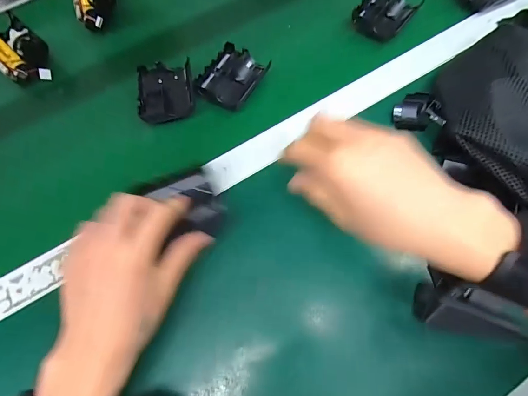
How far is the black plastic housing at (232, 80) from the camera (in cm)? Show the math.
Opposite edges: (247, 49), (209, 101)
Physical size ≈ 8.1 cm
Size in pixels = sqrt((247 - 209)^2 + (101 - 49)^2) = 64 px
Focal length ≈ 320 px
Distance = focal length * physical size / size in pixels = 320 * 8.1 / 64 = 40.5 cm
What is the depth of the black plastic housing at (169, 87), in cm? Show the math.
Opposite edges: (160, 61), (160, 124)
Physical size ≈ 7.8 cm
Size in pixels = 124 - 61 = 63 px
Distance = focal length * physical size / size in pixels = 320 * 7.8 / 63 = 39.6 cm
